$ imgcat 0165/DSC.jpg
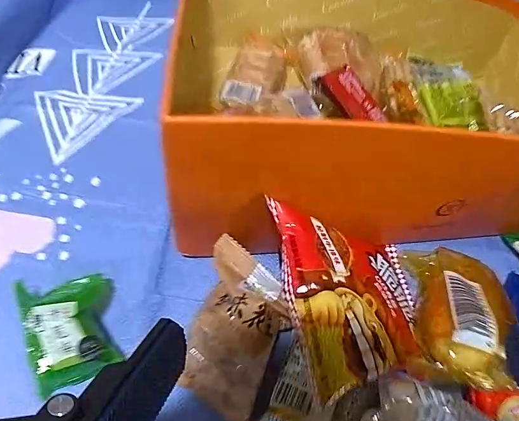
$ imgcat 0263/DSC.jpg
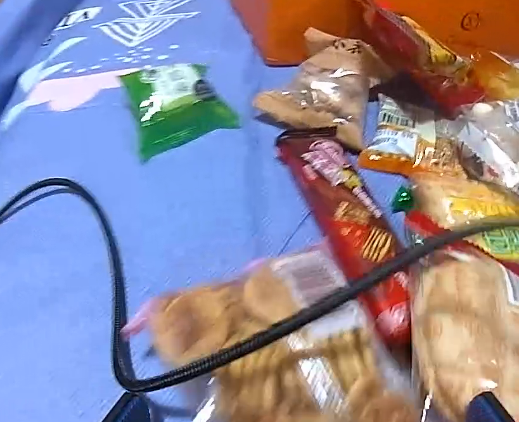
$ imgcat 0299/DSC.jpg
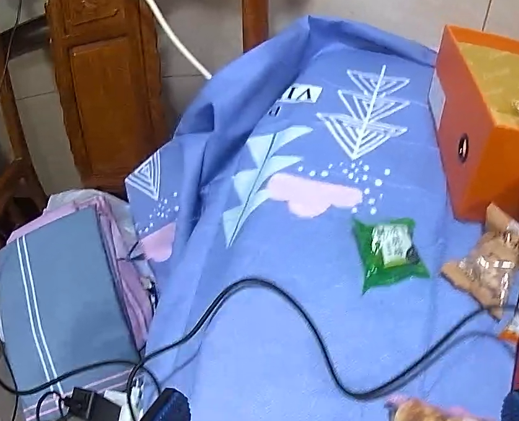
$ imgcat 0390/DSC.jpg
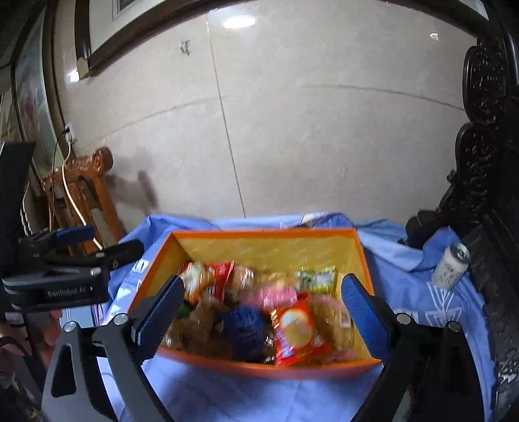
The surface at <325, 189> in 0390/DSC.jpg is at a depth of 42.4 cm.
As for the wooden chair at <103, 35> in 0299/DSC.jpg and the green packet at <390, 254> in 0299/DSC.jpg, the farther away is the wooden chair.
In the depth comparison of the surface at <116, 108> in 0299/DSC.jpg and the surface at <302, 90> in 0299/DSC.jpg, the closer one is the surface at <302, 90> in 0299/DSC.jpg.
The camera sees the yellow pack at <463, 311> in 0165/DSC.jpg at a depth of 17.6 cm.
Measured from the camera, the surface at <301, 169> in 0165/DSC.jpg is 16.9 cm away.
